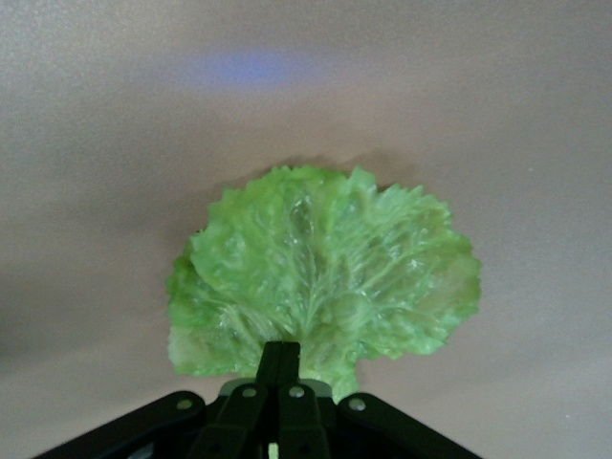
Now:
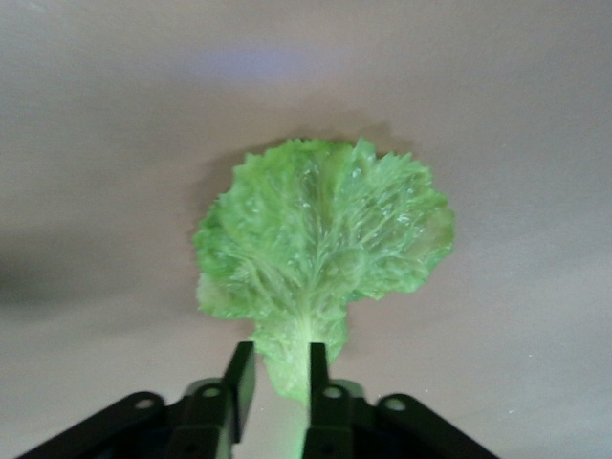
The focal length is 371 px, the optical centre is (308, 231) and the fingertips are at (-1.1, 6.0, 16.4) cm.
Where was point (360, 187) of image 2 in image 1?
[357, 225]
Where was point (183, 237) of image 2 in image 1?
[151, 286]
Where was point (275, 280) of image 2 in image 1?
[263, 327]
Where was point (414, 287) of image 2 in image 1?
[430, 349]
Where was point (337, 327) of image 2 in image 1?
[344, 384]
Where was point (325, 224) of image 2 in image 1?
[319, 263]
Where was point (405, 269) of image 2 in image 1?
[417, 325]
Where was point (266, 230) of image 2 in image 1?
[249, 276]
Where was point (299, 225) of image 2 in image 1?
[289, 265]
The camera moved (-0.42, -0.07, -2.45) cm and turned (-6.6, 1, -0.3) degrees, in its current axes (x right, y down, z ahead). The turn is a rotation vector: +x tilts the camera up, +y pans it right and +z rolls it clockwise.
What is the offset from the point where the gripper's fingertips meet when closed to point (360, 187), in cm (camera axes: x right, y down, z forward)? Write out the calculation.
Same point in image 1: (357, 225)
Lens distortion: small
Corrected for the turn = (357, 225) rotated by (6.6, -1, 0.3) degrees = (351, 182)
Shift in x = 351 − 360 = -9 px, too small to triangulate
Estimated depth ≈ 14.4 cm
Right of the camera = (x − centre x) × depth ÷ focal length = (360 − 308) × 14.4 ÷ 371 = 2.0 cm
Down from the camera = (y − centre y) × depth ÷ focal length = (187 − 231) × 14.4 ÷ 371 = -1.7 cm
From the fingertips = (right, down, depth) − fingertips = (2.0, -1.7, 14.4) − (-1.1, 6.0, 16.4) = (3.1, -7.7, -2.0) cm
Would the fingertips close on that exact spot? no
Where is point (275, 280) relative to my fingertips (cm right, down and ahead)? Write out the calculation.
Same point in image 1: (263, 327)
Lens distortion: small
Corrected for the turn = (263, 327) rotated by (6.6, -1, 0.3) degrees = (257, 282)
Shift in x = 257 − 275 = -18 px
Pixels from centre = 257 − 308 = -51 px
Depth = (focal length × move right − pixels from centre × move ahead) ÷ shift = (371 × (-0.42) − (-51) × (-2.45)) ÷ (-18) = (-155.82 − 124.95) ÷ (-18) = -280.77 ÷ (-18) = 15.6 cm
Right of the camera = (x − centre x) × depth ÷ focal length = (275 − 308) × 15.6 ÷ 371 = -1.4 cm
Down from the camera = (y − centre y) × depth ÷ focal length = (280 − 231) × 15.6 ÷ 371 = 2.1 cm
From the fingertips = (right, down, depth) − fingertips = (-1.4, 2.1, 15.6) − (-1.1, 6.0, 16.4) = (-0.3, -3.9, -0.8) cm
Would the fingertips close on that exact spot? no
